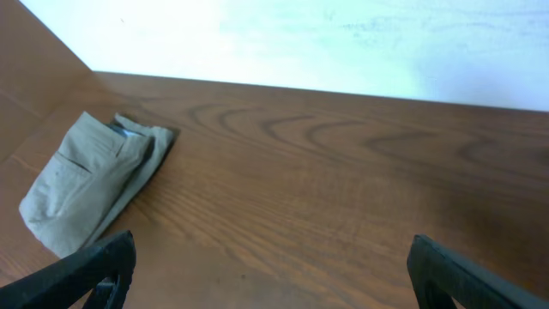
Operator: camera to pixel <407, 287> distance pls
Answer in inches. A rough figure will do. Tell me briefly.
Robot: Judging by eye, pixel <407, 287> is 13 inches from the camera.
Operator: Distance of pixel <109, 218> from camera < 25 inches? True or false?
Robot: true
Operator: How far is pixel <109, 218> away from pixel <235, 107>, in inches? A rough figure will do. Tell me briefly.
Robot: From pixel <109, 218> to pixel <235, 107> it is 13 inches.
Operator: Estimate how far from the lens pixel <235, 107> is. Answer in inches. A rough figure will do. Answer in a sentence.
Robot: Seen from the camera, pixel <235, 107> lies at a depth of 24 inches.
Operator: pixel <389, 93> further from lens than pixel <488, 293>
True or false?
Robot: true
Operator: Tell me the distance from the camera to pixel <141, 90>. Answer in inches. A rough figure will do. Answer in a sentence.
Robot: Seen from the camera, pixel <141, 90> lies at a depth of 30 inches.
Operator: In this image, is pixel <312, 253> over 30 inches away from the camera? True or false?
Robot: false
